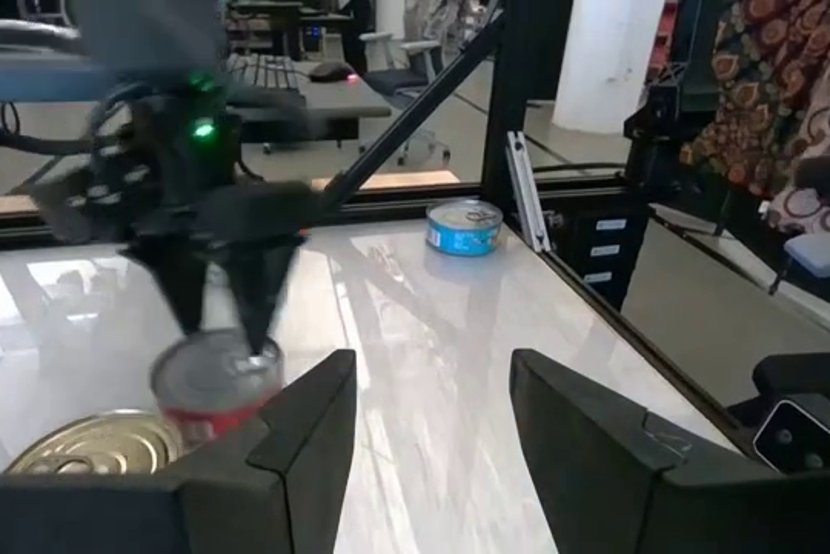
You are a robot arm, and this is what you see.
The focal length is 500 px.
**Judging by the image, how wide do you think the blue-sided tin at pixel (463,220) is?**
8.1 cm.

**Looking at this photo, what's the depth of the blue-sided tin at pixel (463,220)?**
56.3 cm.

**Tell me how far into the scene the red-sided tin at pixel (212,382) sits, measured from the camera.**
28.1 cm.

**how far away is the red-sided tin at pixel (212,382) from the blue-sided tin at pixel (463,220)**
35.9 cm.

